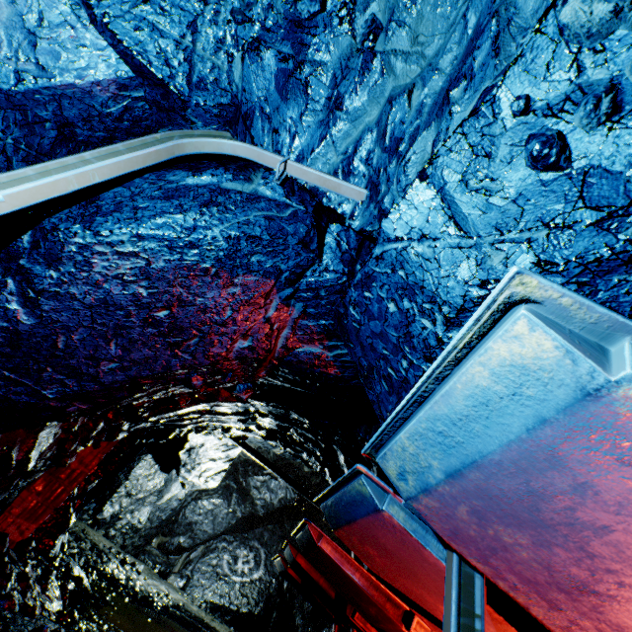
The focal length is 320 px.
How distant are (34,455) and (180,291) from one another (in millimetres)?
3028

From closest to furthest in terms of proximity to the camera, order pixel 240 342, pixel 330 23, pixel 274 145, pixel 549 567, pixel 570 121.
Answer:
1. pixel 570 121
2. pixel 549 567
3. pixel 330 23
4. pixel 274 145
5. pixel 240 342

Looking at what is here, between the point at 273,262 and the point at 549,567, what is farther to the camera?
the point at 273,262

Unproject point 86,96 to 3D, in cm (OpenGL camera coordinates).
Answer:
(-171, 164, -236)

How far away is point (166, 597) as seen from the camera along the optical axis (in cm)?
1011

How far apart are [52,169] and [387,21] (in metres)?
2.42

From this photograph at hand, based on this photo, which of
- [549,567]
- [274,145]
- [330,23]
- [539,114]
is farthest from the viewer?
[274,145]

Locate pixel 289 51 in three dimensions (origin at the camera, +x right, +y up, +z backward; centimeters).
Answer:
(-20, 197, -236)

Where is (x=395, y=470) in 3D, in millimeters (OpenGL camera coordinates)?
(511, -994, -2033)

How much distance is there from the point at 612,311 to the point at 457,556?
1.94m

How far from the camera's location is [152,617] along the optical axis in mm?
7844

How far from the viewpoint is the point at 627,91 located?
95 cm

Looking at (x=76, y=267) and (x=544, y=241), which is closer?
(x=544, y=241)

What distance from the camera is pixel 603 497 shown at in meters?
1.13

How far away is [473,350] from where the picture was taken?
1.29 m

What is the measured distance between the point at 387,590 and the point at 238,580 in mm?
11999

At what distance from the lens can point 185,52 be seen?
7.74ft

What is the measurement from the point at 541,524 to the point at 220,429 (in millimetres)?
7785

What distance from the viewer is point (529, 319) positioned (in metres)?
1.05

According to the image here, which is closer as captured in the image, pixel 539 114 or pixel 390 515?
pixel 539 114

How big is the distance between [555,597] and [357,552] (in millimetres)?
2754

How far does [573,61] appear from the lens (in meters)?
1.04

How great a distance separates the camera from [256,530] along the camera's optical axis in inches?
606
